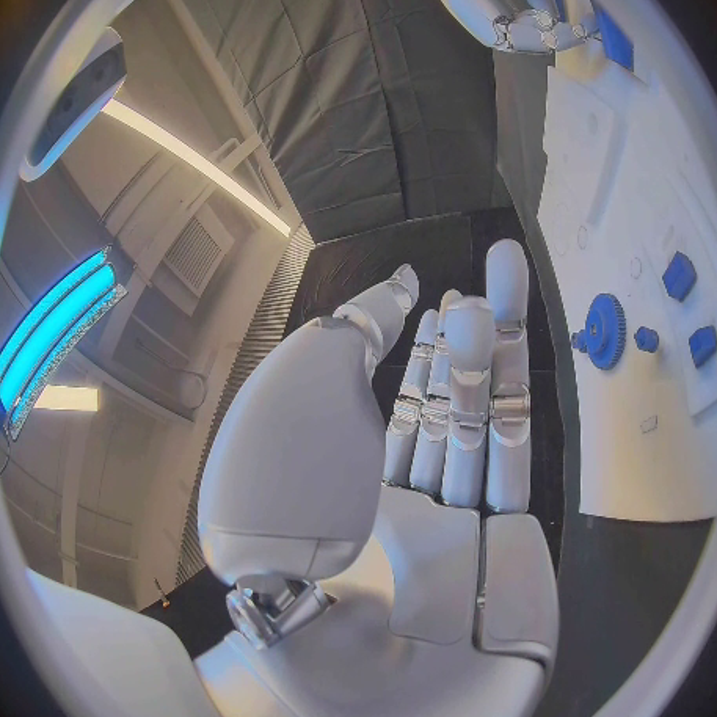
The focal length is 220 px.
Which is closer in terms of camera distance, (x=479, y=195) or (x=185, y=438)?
(x=479, y=195)

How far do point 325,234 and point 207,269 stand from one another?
1.104 m

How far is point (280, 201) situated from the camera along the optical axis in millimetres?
2300

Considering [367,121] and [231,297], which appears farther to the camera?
[231,297]

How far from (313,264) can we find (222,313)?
0.951 metres

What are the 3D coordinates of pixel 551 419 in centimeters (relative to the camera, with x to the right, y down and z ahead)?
(69.2, 17.6, 56.1)

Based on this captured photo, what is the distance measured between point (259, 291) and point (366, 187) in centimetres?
125.7

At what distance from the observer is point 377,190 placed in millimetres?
1005

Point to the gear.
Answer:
(598,328)

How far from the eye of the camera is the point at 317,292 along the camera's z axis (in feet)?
3.764

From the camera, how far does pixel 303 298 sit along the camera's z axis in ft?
3.895

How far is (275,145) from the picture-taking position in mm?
944

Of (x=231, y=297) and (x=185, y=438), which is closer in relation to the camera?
(x=185, y=438)

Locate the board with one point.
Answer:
[645, 190]

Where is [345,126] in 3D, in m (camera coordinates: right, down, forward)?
(-0.072, -0.912, 0.812)

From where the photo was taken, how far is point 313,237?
132.6 centimetres

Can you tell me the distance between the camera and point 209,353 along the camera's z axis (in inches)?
58.92

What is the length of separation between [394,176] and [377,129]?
8.38 inches

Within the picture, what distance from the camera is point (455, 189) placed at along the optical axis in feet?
2.906
